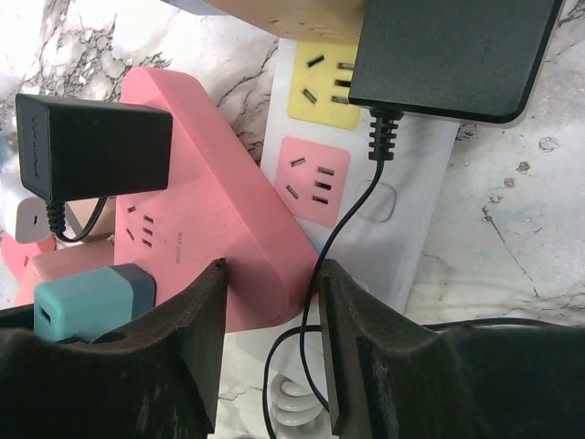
Input: How far back from the lens is the spot at (426, 391)?
Output: 0.036 m
Input: How far back from the lens is the spot at (365, 240)?
Output: 0.156 m
Input: How far back from the lens is the spot at (561, 48)?
Output: 0.129 m
Input: How far back from the lens is the spot at (57, 367)?
Output: 0.038 m
